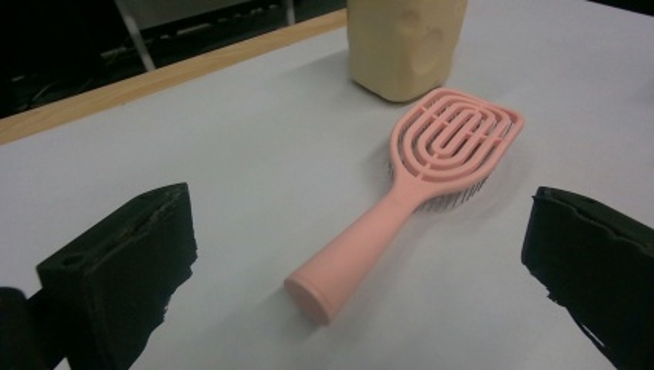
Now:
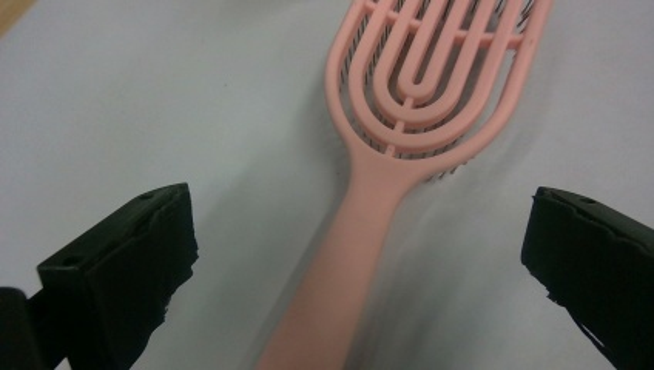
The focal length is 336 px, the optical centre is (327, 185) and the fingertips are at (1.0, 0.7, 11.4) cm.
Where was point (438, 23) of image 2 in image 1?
[458, 127]
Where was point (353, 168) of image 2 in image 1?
[395, 181]
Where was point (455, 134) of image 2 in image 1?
[459, 174]
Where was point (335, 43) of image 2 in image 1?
[399, 121]
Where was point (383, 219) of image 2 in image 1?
[408, 206]
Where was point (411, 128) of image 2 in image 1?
[434, 167]
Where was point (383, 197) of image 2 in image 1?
[410, 196]
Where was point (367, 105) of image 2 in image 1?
[412, 152]
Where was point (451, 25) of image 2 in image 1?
[465, 128]
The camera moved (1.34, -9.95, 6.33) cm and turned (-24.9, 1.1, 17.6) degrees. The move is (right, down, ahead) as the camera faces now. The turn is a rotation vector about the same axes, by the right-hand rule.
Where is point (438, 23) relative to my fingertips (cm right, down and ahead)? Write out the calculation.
Match in image 1: (458, 127)
Lens distortion: small
Corrected for the turn = (458, 127) rotated by (24.9, -1.1, -17.6) degrees = (425, -93)
Parallax in y = -93 − 23 = -116 px
Pixels from centre = -93 − 185 = -278 px
Depth = (focal length × move down − pixels from centre × move ahead) ÷ parallax = (336 × (-9.95) − (-278) × 6.33) ÷ (-116) = (-3343.2 − (-1759.74)) ÷ (-116) = -1583.46 ÷ (-116) = 13.7 cm
Right of the camera = (x − centre x) × depth ÷ focal length = (438 − 327) × 13.7 ÷ 336 = 4.5 cm
Down from the camera = (y − centre y) × depth ÷ focal length = (23 − 185) × 13.7 ÷ 336 = -6.6 cm
Offset = (right, down, depth) − fingertips = (4.5, -6.6, 13.7) − (1.0, 0.7, 11.4) = (3.5, -7.3, 2.3) cm
Between the fingers? no
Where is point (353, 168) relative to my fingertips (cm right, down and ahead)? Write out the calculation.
Match in image 1: (395, 181)
Lens distortion: small
Corrected for the turn = (395, 181) rotated by (24.9, -1.1, -17.6) degrees = (367, 4)
Parallax in y = 4 − 168 = -164 px
Pixels from centre = 4 − 185 = -181 px
Depth = (focal length × move down − pixels from centre × move ahead) ÷ parallax = (336 × (-9.95) − (-181) × 6.33) ÷ (-164) = (-3343.2 − (-1145.73)) ÷ (-164) = -2197.47 ÷ (-164) = 13.4 cm
Right of the camera = (x − centre x) × depth ÷ focal length = (353 − 327) × 13.4 ÷ 336 = 1.0 cm
Down from the camera = (y − centre y) × depth ÷ focal length = (168 − 185) × 13.4 ÷ 336 = -0.7 cm
Offset = (right, down, depth) − fingertips = (1.0, -0.7, 13.4) − (1.0, 0.7, 11.4) = (0.0, -1.4, 2.0) cm
Between the fingers? no
